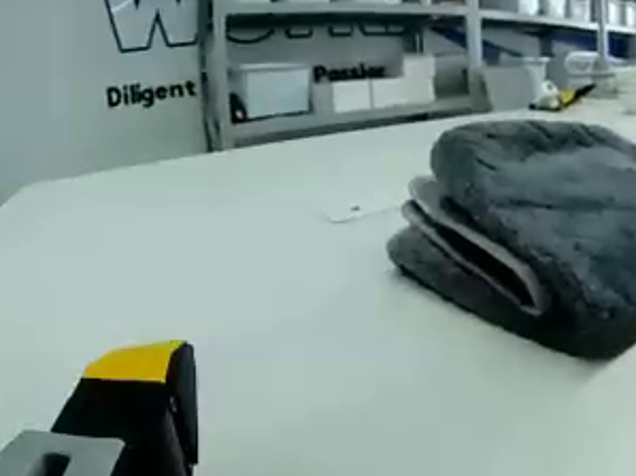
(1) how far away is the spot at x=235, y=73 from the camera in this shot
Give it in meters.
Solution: Around 2.21 metres
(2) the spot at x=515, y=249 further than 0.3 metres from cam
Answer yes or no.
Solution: No
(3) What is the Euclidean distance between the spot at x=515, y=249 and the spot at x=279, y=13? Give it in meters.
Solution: Around 2.24 metres
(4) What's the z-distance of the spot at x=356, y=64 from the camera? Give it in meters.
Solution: Around 2.80 metres
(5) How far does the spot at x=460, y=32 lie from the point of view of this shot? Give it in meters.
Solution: Around 2.99 metres
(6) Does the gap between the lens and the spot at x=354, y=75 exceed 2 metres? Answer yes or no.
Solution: Yes
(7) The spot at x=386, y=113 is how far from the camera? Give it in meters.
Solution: Around 2.34 metres
